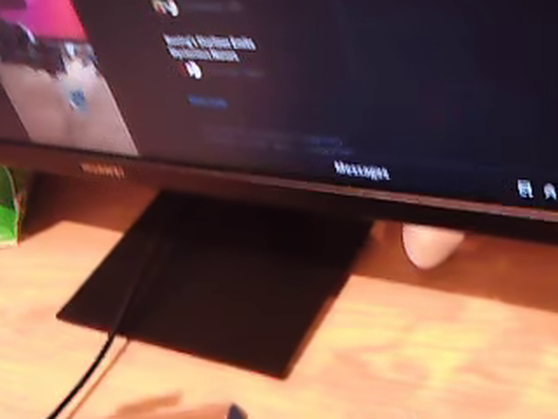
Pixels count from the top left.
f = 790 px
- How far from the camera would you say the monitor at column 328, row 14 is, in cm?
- 30.8 cm
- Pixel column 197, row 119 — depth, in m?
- 0.387 m
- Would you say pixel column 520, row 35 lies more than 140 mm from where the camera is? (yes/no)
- yes
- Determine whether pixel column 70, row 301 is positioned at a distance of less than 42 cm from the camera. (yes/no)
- no
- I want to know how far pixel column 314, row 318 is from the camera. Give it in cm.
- 47.5 cm
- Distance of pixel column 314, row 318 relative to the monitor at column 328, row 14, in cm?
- 21.7 cm
